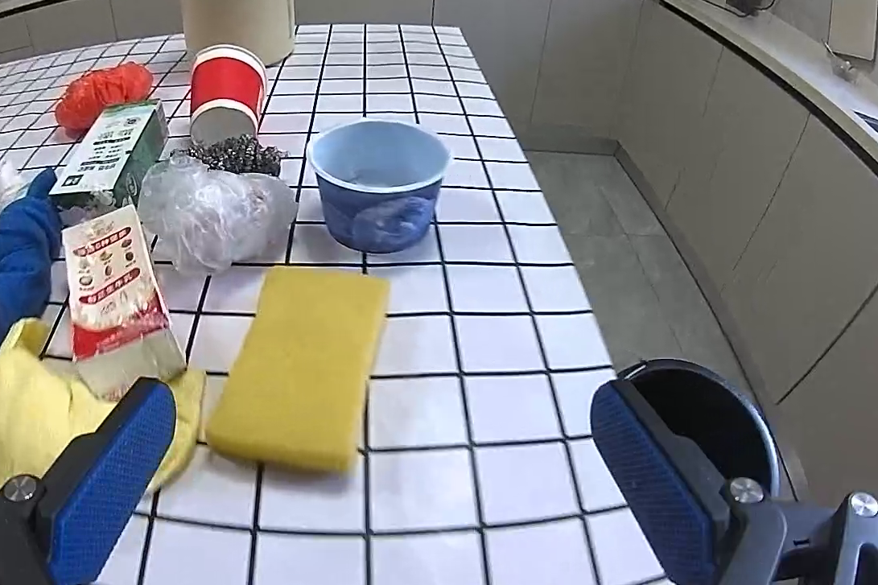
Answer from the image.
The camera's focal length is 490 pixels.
**Question:** Point to the green-and-white box, then give the depth in metres.
**Answer:** [113, 153], 0.315 m

**Question:** Where in the image do you see the steel scourer, and how far from the camera (in metres)?
**Answer:** [237, 157], 0.311 m

**Question:** Give a pixel on an orange-red plastic bag, and its distance along the optical axis in metres.
**Answer:** [105, 96], 0.390 m

